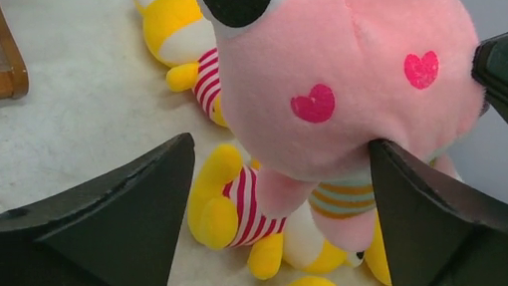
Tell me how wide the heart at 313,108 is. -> Roughly 1.4 centimetres.
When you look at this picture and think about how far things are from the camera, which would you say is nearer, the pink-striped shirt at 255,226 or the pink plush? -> The pink plush.
